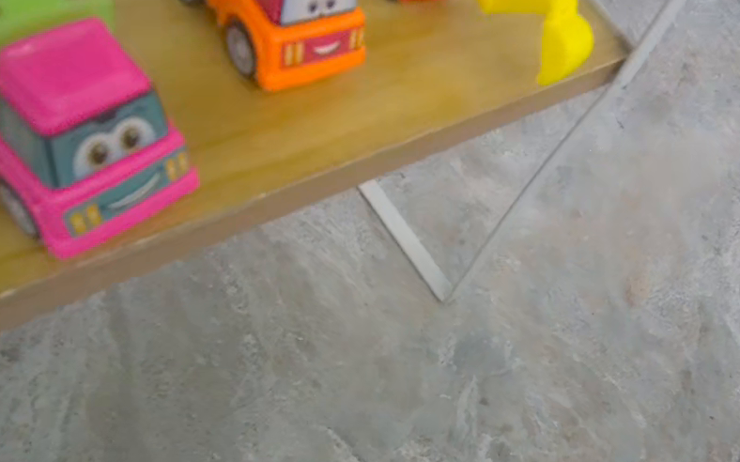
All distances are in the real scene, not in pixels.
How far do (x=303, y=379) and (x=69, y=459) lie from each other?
9.7 cm

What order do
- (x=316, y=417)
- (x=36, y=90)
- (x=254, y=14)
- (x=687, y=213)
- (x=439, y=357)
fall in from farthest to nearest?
(x=687, y=213)
(x=439, y=357)
(x=316, y=417)
(x=254, y=14)
(x=36, y=90)

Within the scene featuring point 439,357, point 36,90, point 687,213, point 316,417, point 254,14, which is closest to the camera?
point 36,90

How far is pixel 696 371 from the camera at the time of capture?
36.5 cm

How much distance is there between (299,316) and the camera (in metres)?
0.317

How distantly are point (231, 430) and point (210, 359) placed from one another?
0.033 metres

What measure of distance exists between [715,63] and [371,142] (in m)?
0.525

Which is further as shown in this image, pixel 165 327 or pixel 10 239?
pixel 165 327

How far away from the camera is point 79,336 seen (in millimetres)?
286

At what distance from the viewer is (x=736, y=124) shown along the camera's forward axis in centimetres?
52.7

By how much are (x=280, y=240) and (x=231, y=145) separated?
189mm

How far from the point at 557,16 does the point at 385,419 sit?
192 mm

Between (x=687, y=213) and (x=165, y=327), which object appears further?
(x=687, y=213)

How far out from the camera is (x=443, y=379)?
317mm

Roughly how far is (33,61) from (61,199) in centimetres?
1.9

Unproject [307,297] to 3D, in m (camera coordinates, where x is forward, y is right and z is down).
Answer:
(0.325, -0.029, 0.033)

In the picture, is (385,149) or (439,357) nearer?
(385,149)

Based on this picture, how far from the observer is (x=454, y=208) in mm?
384

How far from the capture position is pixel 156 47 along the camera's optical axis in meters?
0.161

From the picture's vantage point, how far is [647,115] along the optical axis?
1.623 ft

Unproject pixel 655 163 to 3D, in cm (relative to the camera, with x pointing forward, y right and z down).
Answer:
(46.5, 21.6, -4.6)

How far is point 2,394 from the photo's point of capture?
26.6cm

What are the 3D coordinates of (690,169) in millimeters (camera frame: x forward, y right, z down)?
(475, 250, -44)
